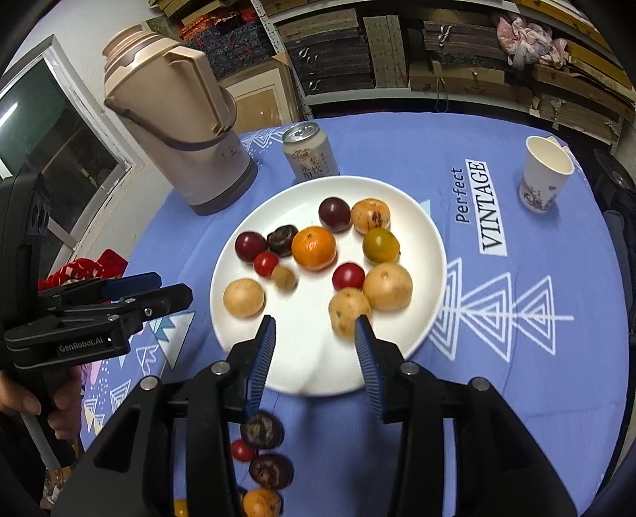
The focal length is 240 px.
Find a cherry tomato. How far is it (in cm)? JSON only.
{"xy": [266, 261], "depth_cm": 26.8}
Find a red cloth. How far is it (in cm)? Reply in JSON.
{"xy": [109, 266], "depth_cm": 72.3}
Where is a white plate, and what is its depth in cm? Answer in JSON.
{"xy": [312, 361], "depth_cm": 21.9}
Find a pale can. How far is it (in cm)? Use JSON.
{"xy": [308, 151], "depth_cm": 29.4}
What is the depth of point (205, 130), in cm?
30.8
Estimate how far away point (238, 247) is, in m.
0.28
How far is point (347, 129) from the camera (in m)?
0.41
